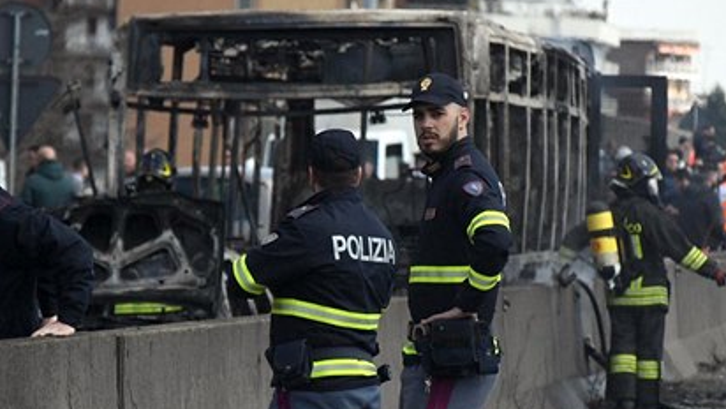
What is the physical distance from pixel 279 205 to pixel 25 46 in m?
3.77

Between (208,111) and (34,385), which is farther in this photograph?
(208,111)

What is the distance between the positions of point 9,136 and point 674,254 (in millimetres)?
6042

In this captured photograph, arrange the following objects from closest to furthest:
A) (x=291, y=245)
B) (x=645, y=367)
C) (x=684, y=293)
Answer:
(x=291, y=245)
(x=645, y=367)
(x=684, y=293)

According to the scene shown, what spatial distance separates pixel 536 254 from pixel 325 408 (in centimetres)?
2474

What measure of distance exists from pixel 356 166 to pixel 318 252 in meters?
0.38

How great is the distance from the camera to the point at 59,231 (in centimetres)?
1657

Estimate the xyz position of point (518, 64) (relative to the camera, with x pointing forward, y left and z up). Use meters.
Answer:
(37.30, -1.31, 1.17)

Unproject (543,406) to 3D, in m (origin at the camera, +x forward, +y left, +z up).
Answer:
(27.96, -1.14, -1.27)

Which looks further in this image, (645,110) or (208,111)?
(645,110)

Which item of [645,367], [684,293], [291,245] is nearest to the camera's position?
[291,245]

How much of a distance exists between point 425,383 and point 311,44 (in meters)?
19.1

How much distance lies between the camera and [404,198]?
132 ft

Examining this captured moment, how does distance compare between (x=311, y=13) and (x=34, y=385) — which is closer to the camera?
(x=34, y=385)

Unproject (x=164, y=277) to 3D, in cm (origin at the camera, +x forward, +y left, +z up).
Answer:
(3121, 139, -51)

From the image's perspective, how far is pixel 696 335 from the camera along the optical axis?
40.3m

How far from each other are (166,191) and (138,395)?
15.4 m

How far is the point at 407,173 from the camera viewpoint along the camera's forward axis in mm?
40441

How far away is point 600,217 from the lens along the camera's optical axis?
31437mm

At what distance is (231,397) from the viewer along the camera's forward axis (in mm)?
18436

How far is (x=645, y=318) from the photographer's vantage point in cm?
3170

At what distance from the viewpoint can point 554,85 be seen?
40.6 metres

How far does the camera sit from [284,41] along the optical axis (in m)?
35.0
